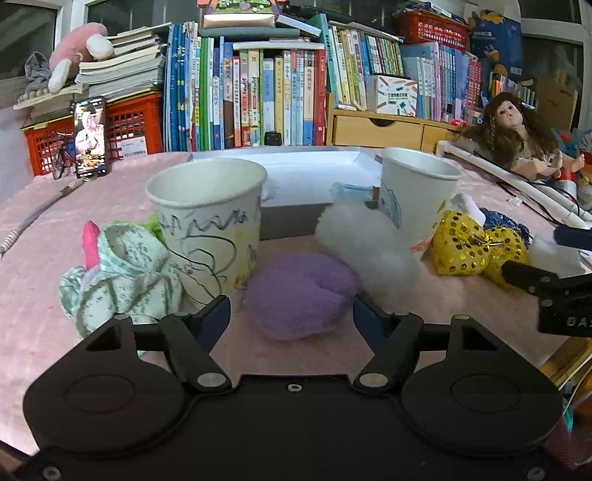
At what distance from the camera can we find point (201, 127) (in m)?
0.544

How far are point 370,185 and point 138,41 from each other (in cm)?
54.7

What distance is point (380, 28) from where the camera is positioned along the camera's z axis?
0.541 metres

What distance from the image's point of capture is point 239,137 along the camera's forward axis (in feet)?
1.919

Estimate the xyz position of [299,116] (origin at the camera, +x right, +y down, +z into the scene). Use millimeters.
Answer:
(13, -266, 596)

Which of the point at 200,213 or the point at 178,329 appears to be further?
the point at 200,213

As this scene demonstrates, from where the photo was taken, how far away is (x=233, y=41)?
474mm

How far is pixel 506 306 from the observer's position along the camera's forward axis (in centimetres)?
18.0

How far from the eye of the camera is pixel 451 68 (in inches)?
22.47

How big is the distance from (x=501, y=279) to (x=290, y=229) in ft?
0.668

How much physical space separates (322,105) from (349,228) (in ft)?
1.571

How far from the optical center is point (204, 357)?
6.9cm

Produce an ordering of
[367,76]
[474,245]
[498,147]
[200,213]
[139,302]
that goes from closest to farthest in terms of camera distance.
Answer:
[200,213], [139,302], [474,245], [498,147], [367,76]

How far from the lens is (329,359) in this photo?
14.9 cm

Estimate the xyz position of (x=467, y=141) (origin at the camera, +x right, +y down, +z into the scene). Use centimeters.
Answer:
(39.3, -20.8, 51.4)

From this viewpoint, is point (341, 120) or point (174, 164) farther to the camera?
point (341, 120)

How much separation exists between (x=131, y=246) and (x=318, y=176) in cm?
29.7

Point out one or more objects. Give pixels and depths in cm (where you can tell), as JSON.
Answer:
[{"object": "purple pompom", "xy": [300, 294], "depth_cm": 15.3}, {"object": "pink tablecloth", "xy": [44, 222]}, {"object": "scribbled paper cup", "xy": [207, 218], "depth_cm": 13.2}, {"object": "white pompom", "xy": [365, 241], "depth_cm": 16.3}]
